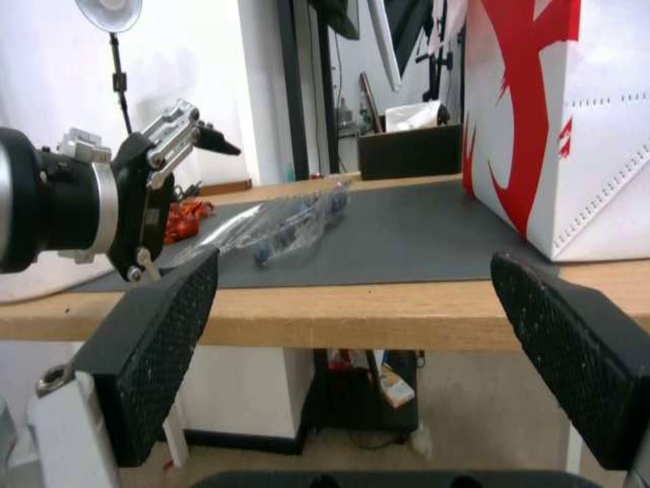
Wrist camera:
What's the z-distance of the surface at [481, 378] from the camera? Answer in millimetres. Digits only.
1423
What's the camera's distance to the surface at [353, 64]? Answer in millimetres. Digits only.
2654
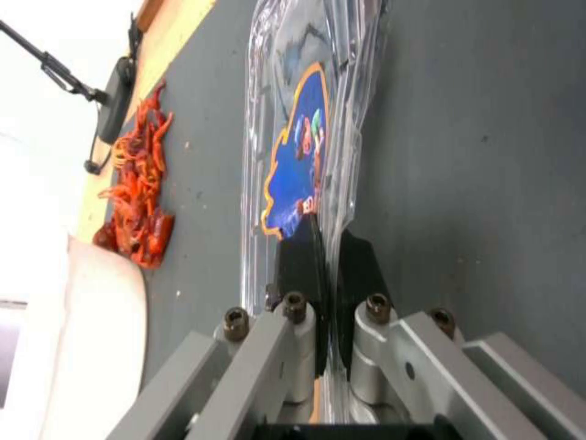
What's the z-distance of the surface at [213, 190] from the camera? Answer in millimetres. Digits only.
290
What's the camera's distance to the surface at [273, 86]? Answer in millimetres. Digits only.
162
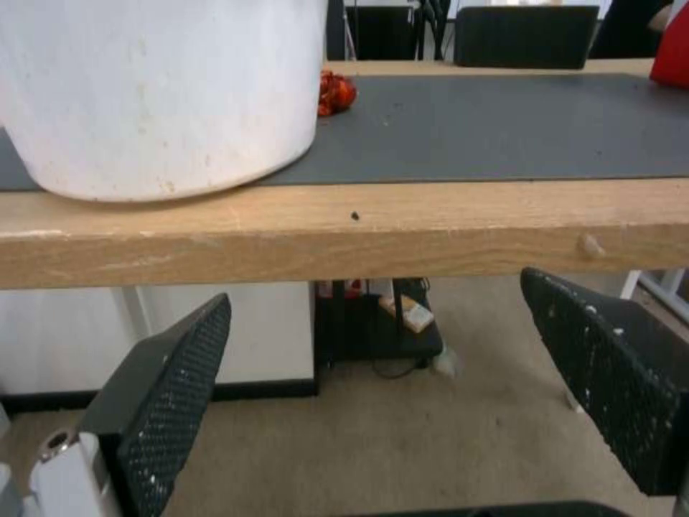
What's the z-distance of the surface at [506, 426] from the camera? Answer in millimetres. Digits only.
1081
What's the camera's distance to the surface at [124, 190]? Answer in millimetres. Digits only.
178
